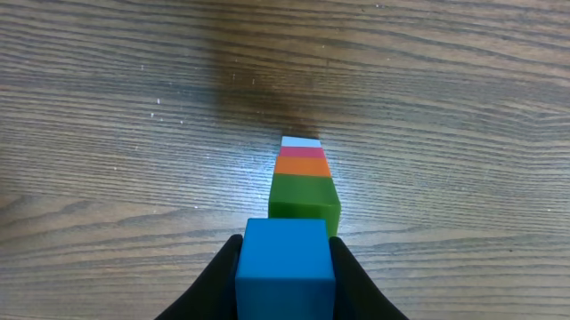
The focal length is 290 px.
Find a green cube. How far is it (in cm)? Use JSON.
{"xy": [304, 198], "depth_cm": 11.1}
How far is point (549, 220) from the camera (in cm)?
21.6
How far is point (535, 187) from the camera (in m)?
0.208
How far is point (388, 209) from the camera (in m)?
0.216
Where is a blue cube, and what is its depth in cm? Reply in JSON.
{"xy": [286, 274], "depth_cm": 7.5}
